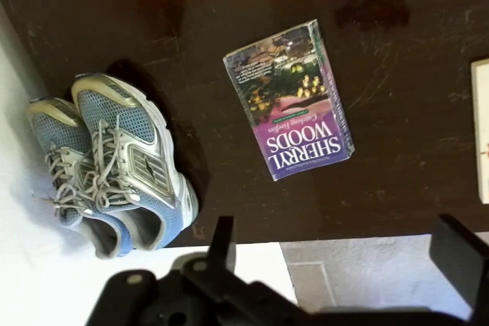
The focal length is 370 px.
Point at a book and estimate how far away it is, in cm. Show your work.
Position in the image: (278, 69)
Edge pixels: (269, 37), (308, 169)
Size in the image = sqrt((308 - 269)**2 + (169 - 37)**2) = 138 px
True size ~ 17.1 cm
Depth = focal length * true size / size in the image = 370 * 17.1 / 138 = 45.8 cm
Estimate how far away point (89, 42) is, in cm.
50.8
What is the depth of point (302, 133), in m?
0.461
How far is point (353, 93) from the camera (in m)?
0.455
